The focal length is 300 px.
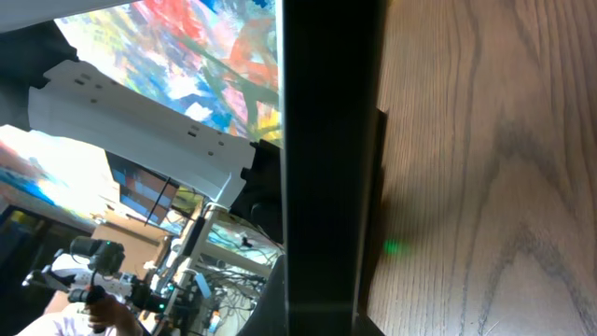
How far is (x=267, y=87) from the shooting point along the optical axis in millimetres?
1027

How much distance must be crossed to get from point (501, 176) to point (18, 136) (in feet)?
9.466

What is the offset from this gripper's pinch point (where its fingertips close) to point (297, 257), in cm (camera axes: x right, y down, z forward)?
(0.0, -1.8, -3.9)

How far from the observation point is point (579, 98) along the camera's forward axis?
0.733 ft

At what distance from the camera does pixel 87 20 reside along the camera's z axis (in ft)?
3.252

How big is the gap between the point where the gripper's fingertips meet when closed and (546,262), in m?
0.193

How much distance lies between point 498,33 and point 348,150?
0.382 metres

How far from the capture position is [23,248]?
12.343ft

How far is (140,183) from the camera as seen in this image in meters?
1.656

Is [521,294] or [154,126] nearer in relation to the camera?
[521,294]

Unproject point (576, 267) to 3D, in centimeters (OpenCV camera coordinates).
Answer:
(16.9, 6.1, 18.1)

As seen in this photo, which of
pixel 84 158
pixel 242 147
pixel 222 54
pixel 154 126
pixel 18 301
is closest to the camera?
pixel 154 126

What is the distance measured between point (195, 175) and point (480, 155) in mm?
268

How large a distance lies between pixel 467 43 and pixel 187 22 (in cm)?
79.3

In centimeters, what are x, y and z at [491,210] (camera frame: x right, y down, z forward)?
(15.9, 3.6, 24.4)

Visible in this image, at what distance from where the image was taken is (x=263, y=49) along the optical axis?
89.6 centimetres

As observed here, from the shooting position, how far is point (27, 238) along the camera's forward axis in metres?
3.796

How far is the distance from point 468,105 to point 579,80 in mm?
96

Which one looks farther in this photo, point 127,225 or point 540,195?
point 127,225

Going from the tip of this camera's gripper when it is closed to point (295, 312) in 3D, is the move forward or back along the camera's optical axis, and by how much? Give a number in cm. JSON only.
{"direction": "back", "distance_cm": 3.4}

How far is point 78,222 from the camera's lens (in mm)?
3905

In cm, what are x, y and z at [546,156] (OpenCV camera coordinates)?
(18.8, -0.8, 22.5)

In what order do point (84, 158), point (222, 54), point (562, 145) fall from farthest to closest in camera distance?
point (84, 158) → point (222, 54) → point (562, 145)

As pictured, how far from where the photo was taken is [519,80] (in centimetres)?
27.7

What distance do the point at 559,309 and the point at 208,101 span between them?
3.829 ft

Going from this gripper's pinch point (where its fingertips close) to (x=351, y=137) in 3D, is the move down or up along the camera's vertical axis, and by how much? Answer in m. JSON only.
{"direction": "up", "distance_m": 0.039}

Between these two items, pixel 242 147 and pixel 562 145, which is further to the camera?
pixel 242 147
